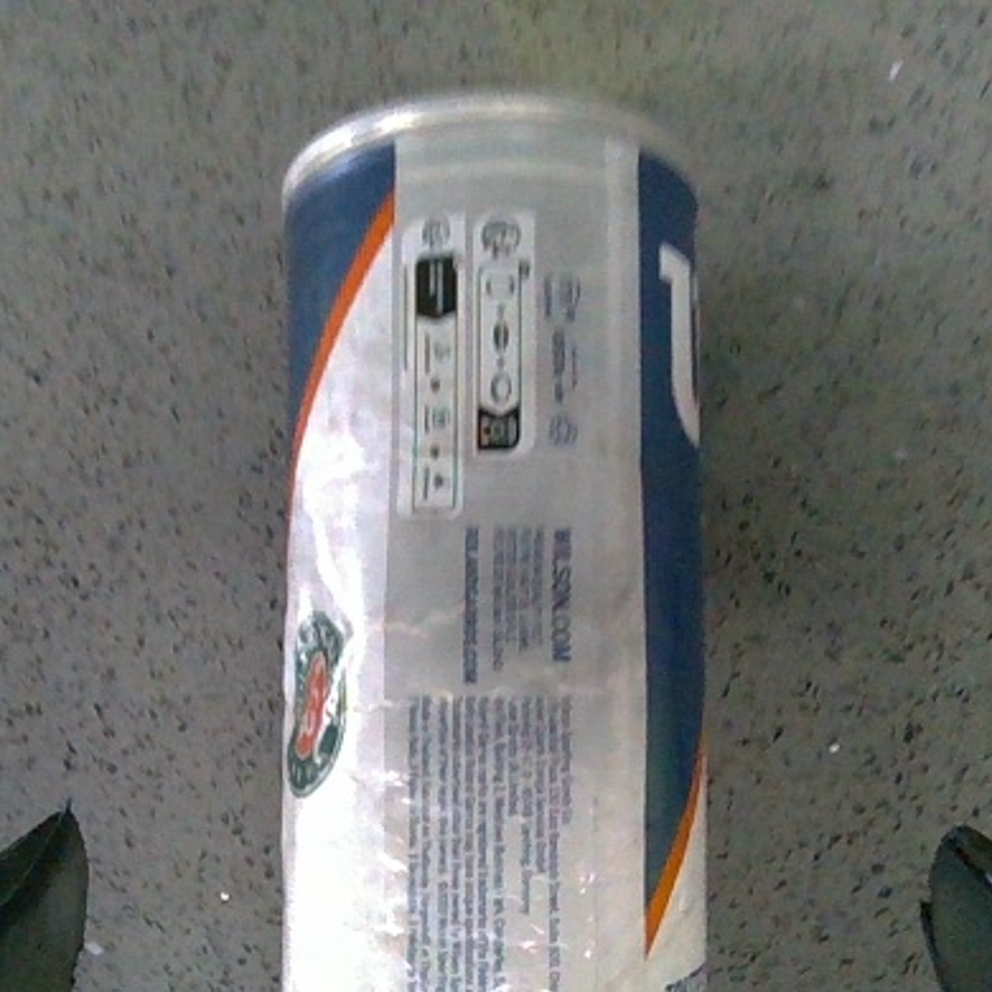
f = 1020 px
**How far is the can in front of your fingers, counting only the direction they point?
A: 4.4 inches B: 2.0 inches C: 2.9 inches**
B: 2.0 inches

